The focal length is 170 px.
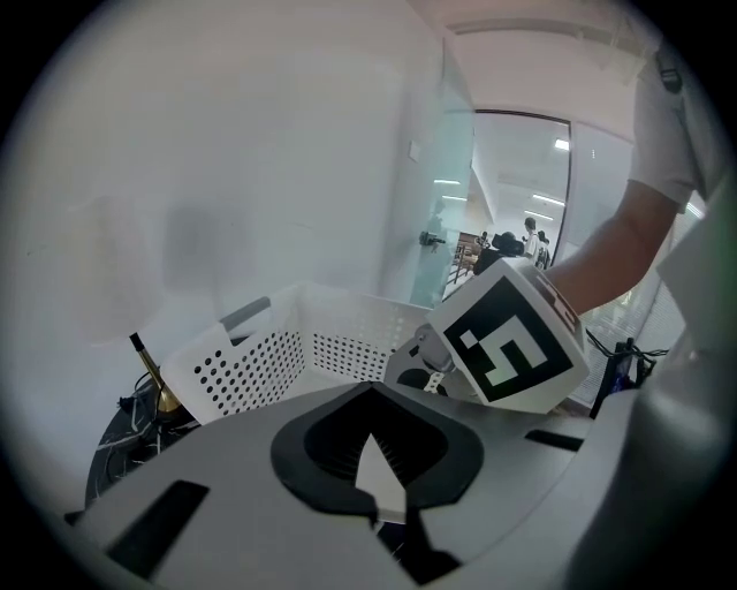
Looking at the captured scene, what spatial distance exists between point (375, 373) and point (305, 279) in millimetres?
410

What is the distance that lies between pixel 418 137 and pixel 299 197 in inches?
30.61

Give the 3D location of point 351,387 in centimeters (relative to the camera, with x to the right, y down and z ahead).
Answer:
(-1.1, 5.6, 9.9)

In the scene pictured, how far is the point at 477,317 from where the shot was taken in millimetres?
86

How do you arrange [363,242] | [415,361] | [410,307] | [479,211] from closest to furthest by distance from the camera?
[415,361] → [410,307] → [363,242] → [479,211]

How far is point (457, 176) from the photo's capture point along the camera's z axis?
116.4 cm

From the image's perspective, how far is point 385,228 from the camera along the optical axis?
0.805m

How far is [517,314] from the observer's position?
0.224ft

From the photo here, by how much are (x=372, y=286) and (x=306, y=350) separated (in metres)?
0.568

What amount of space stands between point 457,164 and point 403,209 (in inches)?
33.07

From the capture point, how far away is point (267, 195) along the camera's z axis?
399 millimetres

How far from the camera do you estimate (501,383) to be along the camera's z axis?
0.076 m

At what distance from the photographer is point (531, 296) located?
0.062 metres

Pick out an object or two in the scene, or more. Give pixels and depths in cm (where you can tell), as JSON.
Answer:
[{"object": "basket", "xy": [265, 356], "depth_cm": 23.8}, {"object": "brass rod", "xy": [150, 376]}]

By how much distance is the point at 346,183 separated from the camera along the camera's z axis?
0.574m

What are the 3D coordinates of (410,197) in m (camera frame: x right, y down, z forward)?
(0.215, -0.524, 0.831)

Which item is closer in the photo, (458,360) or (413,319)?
(458,360)
